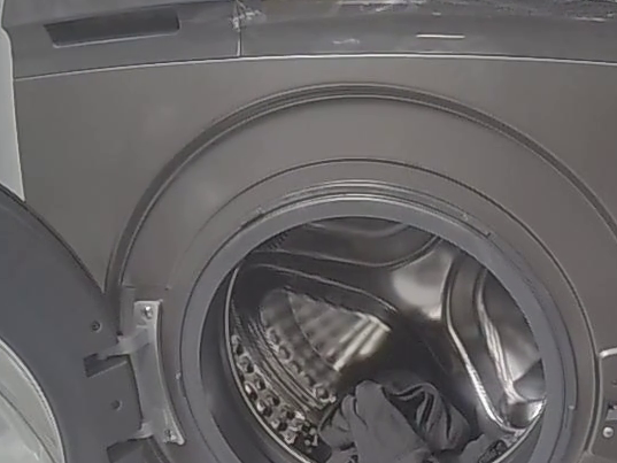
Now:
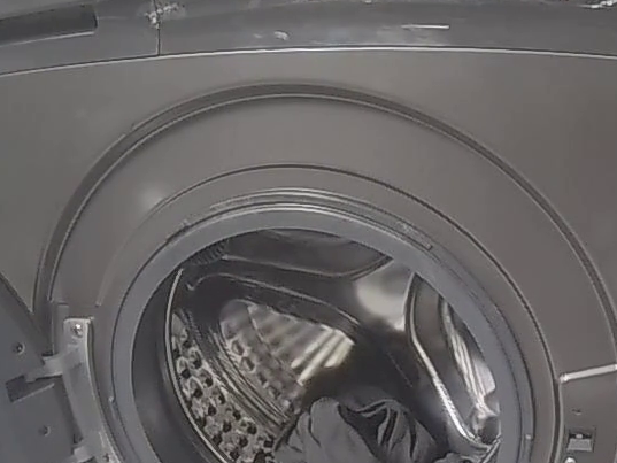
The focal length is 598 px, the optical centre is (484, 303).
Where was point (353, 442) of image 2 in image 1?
[397, 421]
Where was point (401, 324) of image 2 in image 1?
[437, 313]
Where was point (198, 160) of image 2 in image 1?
[272, 153]
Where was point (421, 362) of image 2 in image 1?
[455, 349]
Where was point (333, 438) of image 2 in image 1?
[378, 417]
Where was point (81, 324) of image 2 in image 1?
[150, 306]
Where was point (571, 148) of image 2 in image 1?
[614, 147]
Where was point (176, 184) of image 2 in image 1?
[250, 175]
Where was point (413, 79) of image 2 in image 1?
[475, 84]
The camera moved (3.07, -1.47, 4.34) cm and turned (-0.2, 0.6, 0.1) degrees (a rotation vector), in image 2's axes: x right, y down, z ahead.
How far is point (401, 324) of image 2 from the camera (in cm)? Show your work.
Same point in image 1: (437, 313)
Lens distortion: small
With the camera's turn undone = (437, 313) rotated by (0.2, -0.6, -0.1) degrees = (431, 311)
Shift in x = 431 - 401 = 30 px
Pixels from centre = 431 - 484 = -53 px
Depth = (focal length * move right - pixels from centre * move ahead) / shift = (598 * 3.07 - (-53) * 4.34) / 30 = (1835.86 - (-230.02)) / 30 = 2065.88 / 30 = 68.9 cm
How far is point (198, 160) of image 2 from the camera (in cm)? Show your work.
Same point in image 1: (272, 153)
Lens distortion: too large to triangulate
Depth by eye ≈ 36.4 cm
